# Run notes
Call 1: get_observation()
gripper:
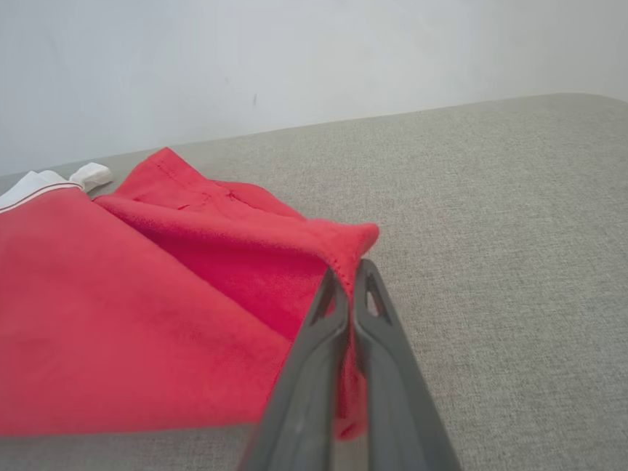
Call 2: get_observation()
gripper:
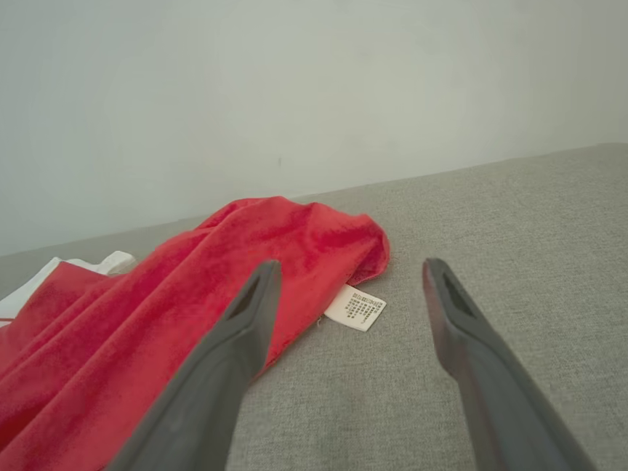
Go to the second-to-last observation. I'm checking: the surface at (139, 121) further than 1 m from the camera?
Nope
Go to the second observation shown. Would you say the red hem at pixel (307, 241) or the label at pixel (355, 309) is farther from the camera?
The red hem
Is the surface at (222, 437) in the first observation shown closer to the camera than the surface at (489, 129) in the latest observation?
Yep
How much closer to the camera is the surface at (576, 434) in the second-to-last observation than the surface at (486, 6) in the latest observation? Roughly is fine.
0.31 m
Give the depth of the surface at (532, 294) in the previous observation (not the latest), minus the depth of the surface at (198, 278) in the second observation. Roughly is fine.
-0.06 m
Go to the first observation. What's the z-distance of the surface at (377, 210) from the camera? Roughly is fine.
Around 0.24 m
